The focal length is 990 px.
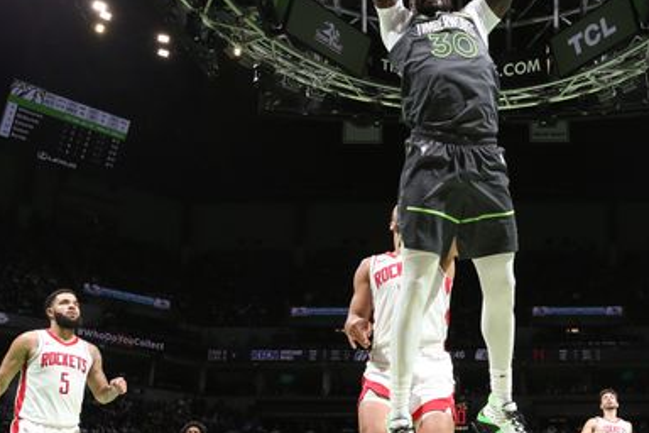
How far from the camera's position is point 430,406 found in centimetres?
525

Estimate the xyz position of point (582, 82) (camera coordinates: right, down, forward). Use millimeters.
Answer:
(5125, -2679, 19180)

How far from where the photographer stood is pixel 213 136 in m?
40.0

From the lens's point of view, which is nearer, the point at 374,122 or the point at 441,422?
the point at 441,422

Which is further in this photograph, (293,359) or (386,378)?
(293,359)

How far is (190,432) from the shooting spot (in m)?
12.1

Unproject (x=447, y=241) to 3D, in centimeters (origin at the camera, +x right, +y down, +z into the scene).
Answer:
(56, 11, 449)

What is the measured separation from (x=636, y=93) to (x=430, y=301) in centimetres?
1632

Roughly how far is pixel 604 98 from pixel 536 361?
20363 millimetres

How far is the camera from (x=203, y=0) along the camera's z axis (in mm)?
18925

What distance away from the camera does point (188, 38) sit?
1836 cm

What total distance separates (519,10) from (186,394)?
22.9 m

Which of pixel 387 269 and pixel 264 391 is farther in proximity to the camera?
pixel 264 391

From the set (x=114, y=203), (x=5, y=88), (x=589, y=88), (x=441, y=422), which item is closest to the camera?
(x=441, y=422)

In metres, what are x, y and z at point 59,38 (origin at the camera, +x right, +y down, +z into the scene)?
(-8.45, -5.77, 33.07)

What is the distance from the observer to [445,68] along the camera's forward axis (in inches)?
181

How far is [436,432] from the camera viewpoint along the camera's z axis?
16.7 feet

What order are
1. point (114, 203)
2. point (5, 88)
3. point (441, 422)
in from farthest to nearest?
1. point (114, 203)
2. point (5, 88)
3. point (441, 422)

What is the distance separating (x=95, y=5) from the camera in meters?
27.3

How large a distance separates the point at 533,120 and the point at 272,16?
22.5ft

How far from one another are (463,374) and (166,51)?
17727 mm

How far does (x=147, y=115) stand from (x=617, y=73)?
2297cm

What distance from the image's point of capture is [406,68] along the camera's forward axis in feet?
15.6
